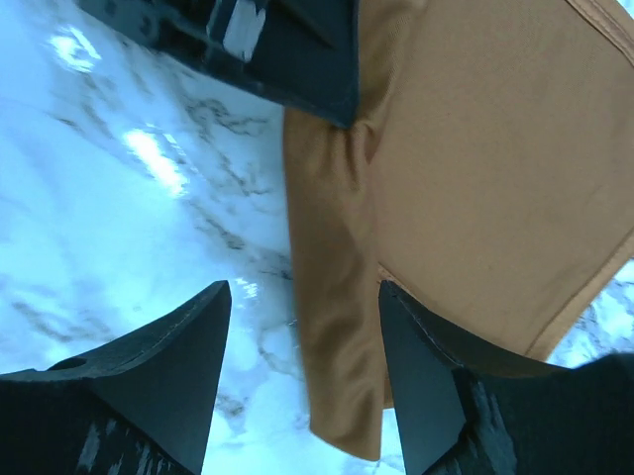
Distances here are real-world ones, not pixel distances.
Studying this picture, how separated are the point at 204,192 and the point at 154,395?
11.9 centimetres

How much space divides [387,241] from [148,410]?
0.466 ft

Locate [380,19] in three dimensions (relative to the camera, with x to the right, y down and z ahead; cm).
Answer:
(2.7, -9.7, 16.9)

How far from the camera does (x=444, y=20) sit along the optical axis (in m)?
0.172

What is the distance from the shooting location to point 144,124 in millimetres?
174

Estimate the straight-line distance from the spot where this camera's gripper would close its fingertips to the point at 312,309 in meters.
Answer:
0.051

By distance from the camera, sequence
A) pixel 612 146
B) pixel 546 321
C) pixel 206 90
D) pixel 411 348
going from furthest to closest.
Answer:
1. pixel 546 321
2. pixel 612 146
3. pixel 206 90
4. pixel 411 348

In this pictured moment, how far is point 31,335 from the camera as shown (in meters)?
0.195

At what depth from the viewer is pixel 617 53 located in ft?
0.597

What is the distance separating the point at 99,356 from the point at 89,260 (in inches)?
5.01

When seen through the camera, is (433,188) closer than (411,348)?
No

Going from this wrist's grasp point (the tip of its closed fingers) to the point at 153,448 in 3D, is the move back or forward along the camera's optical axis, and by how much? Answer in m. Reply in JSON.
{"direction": "back", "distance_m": 0.070}

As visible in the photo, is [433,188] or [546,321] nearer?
[433,188]

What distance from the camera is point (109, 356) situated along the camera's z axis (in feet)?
0.260

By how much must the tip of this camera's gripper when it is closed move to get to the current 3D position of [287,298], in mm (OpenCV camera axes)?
(-10, 11, 51)

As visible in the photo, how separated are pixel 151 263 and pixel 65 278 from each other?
42 mm

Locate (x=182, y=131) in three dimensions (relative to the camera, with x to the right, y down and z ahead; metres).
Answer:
(-0.062, -0.049, 0.175)

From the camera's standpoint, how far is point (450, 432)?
6.8 centimetres

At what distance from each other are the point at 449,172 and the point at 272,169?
86 millimetres

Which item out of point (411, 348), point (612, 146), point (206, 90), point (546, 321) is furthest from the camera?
point (546, 321)

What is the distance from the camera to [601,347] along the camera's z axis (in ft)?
0.734

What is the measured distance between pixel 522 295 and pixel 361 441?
118 mm

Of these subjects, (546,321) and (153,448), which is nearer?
(153,448)

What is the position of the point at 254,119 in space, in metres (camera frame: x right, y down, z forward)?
(-0.030, -0.055, 0.177)

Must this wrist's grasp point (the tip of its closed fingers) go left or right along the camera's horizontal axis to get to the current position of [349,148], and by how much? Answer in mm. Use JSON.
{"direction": "right", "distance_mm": 20}

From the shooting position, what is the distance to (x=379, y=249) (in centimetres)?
19.7

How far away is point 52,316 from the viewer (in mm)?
193
